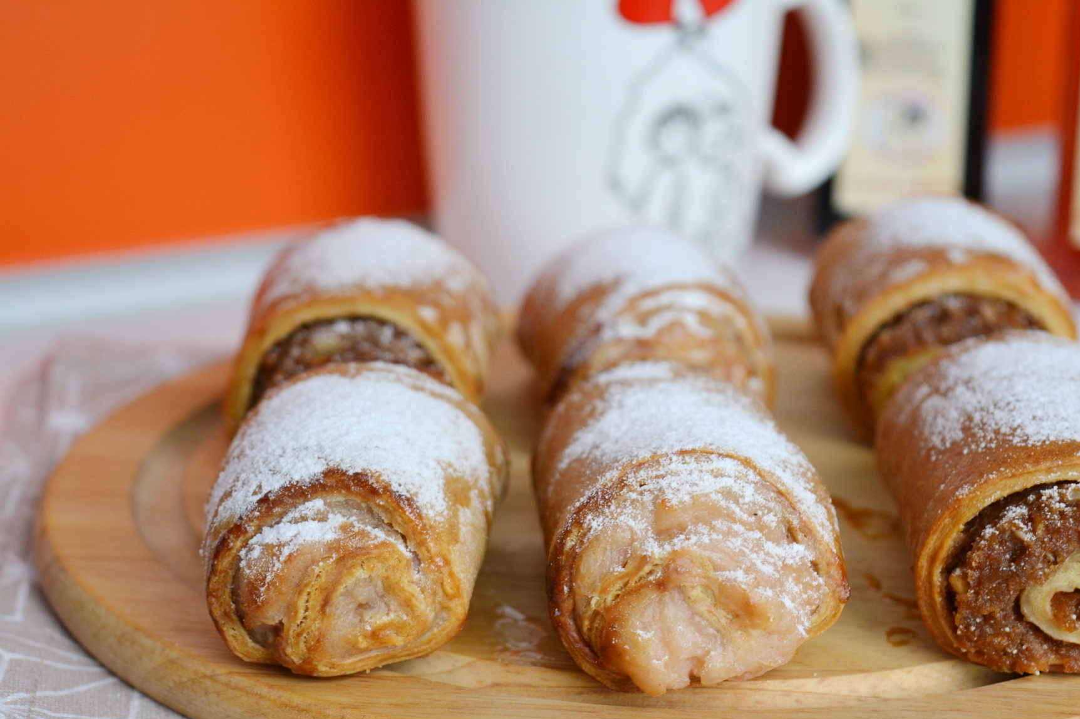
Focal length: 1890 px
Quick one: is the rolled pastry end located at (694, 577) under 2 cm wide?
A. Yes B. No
B
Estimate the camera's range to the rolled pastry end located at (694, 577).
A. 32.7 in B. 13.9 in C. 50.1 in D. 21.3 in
B
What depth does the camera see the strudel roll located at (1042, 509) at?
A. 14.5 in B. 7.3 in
A
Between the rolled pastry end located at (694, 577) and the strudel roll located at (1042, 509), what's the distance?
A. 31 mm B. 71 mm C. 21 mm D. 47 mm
B
